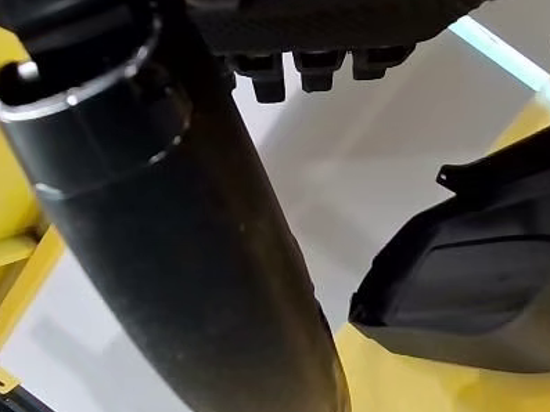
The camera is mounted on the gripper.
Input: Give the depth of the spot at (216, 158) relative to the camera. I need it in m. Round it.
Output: 0.06 m.
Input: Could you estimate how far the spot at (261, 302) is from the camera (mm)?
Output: 64 mm.
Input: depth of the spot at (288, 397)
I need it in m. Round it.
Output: 0.07 m.
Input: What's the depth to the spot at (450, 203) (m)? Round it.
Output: 0.42 m.
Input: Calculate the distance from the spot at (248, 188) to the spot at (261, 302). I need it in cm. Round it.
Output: 2 cm.
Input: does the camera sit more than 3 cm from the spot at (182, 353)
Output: Yes.
